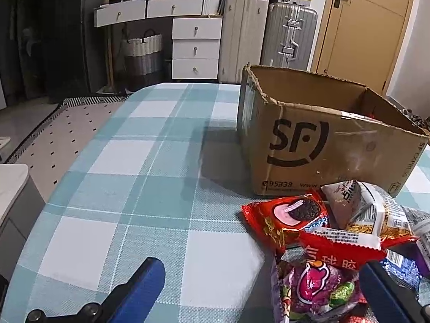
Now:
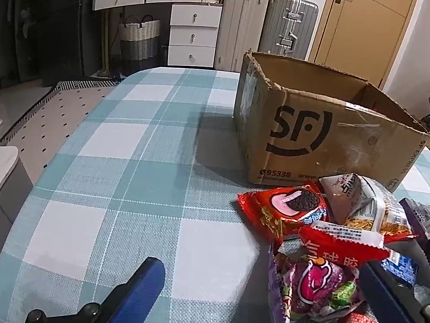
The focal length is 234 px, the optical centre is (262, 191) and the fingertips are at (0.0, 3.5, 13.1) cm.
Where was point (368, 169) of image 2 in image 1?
[369, 174]
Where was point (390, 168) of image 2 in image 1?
[391, 172]
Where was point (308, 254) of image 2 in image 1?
[307, 258]
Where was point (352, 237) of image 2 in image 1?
[349, 240]
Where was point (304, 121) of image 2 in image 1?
[301, 132]
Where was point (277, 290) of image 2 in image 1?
[278, 292]
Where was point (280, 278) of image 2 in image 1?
[281, 281]
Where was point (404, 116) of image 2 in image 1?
[403, 119]
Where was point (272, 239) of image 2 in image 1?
[274, 248]
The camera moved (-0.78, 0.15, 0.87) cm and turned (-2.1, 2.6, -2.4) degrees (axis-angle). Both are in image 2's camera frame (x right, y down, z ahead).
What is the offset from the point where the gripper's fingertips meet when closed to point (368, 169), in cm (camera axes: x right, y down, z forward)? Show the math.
In image 1: (369, 174)
Lens distortion: small
With the camera's turn undone = (369, 174) rotated by (2.1, -2.6, 2.4) degrees = (357, 170)
Shift in x = 357 − 368 = -11 px
Pixels from centre = 357 − 262 = 95 px
Depth = (focal length × move right − pixels from centre × move ahead) ÷ shift = (234 × (-0.78) − 95 × 0.87) ÷ (-11) = (-182.52 − 82.65) ÷ (-11) = -265.17 ÷ (-11) = 24.1 cm
Right of the camera ≈ 11.9 cm
Down from the camera ≈ -2.5 cm
Offset = (right, down, depth) − fingertips = (11.9, -2.5, 24.1) − (0.0, 3.5, 13.1) = (11.9, -6.0, 11.0) cm
Would closing now pinch that exact spot? no
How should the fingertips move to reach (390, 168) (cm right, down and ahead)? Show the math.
In image 1: (391, 172)
Lens distortion: too large to triangulate
Depth ≈ 23.9 cm
Right of the camera ≈ 14.8 cm
Down from the camera ≈ -2.6 cm
Offset = (right, down, depth) − fingertips = (14.8, -2.6, 23.9) − (0.0, 3.5, 13.1) = (14.8, -6.1, 10.8) cm
Would closing now pinch that exact spot? no
